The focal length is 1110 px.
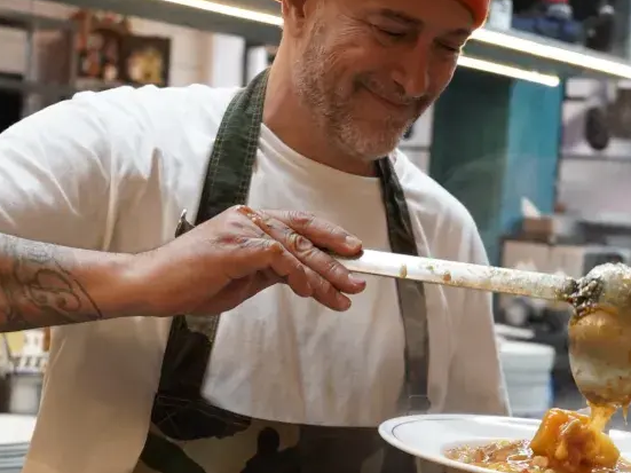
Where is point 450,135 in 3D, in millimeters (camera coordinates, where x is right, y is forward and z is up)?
(572, 4696, 426)

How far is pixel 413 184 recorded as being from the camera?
5.43ft

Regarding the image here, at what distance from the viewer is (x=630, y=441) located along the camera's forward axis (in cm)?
134

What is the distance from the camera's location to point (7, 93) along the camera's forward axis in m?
6.21

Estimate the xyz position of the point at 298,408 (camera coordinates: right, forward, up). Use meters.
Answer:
(-0.02, 1.45, -0.22)

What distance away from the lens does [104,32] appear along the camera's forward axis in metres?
6.68

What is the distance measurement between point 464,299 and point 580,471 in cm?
54

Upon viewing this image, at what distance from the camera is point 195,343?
140cm

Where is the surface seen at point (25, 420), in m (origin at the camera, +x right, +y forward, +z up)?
(-0.58, 2.24, -0.37)

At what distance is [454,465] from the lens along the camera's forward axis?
3.41 feet

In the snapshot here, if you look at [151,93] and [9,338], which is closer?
[151,93]

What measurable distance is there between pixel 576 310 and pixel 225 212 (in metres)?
0.40

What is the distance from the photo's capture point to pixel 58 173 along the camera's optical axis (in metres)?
1.33

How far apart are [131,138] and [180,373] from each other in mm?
309

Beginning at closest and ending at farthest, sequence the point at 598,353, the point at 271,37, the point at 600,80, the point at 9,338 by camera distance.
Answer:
the point at 598,353 < the point at 9,338 < the point at 271,37 < the point at 600,80

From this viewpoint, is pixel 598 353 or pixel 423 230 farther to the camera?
pixel 423 230

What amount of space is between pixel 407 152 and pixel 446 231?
344 cm

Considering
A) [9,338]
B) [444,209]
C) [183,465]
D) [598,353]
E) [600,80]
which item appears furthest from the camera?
[600,80]

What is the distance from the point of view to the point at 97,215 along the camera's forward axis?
1413 mm

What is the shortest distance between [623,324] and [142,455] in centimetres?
62

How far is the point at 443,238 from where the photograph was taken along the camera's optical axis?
1.67 metres

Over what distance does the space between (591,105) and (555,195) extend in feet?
1.82

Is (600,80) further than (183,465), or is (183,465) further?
(600,80)
